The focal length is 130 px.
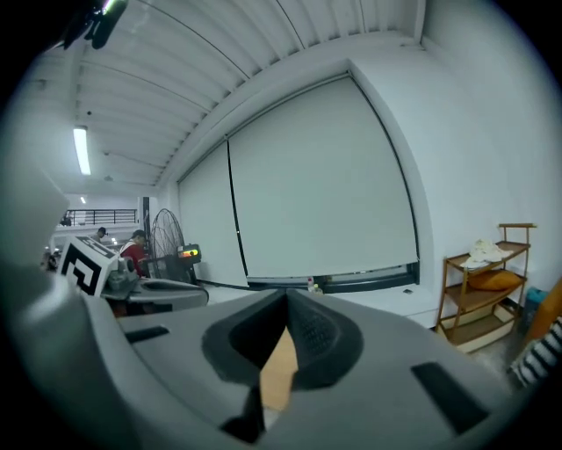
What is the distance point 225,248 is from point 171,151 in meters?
2.269

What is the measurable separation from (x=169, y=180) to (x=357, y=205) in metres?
3.531

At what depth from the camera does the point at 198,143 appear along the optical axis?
65.72 inches

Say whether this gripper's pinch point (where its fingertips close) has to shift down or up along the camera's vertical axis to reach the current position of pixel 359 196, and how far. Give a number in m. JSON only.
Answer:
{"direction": "up", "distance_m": 0.287}

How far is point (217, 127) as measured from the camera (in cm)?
148.0

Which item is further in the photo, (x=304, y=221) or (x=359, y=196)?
(x=304, y=221)

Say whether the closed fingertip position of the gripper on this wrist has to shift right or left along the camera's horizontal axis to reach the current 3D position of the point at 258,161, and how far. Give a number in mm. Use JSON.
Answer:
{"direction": "left", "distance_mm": 293}

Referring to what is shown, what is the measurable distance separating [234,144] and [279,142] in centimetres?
72.7

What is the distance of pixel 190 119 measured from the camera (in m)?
1.483

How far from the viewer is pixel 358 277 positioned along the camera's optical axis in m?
1.230

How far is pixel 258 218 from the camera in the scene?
4.759 feet

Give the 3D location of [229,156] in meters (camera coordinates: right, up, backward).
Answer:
(-0.762, 0.938, -1.647)

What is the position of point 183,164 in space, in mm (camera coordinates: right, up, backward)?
(-1920, 1133, -2030)

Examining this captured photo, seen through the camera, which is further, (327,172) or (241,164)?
(241,164)

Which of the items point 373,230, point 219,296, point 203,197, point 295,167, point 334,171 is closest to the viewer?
point 373,230

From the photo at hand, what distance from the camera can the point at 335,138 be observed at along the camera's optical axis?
41.55 inches

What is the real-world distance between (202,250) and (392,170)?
270.6 centimetres

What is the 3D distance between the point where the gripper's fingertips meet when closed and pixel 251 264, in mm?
1528

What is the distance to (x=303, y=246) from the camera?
1.237m

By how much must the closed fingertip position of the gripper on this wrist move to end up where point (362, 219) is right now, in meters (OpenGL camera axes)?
(0.644, 0.098, -0.898)

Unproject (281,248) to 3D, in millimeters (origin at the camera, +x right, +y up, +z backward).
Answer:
(-33, -240, -1340)

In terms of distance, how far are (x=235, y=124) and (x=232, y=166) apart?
624mm

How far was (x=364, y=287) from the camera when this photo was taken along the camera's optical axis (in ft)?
3.603

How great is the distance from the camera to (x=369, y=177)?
0.960 metres

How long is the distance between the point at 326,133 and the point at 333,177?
45.2cm

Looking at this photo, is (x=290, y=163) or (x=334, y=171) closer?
(x=334, y=171)

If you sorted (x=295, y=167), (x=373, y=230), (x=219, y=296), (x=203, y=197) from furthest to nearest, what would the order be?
(x=203, y=197), (x=219, y=296), (x=295, y=167), (x=373, y=230)
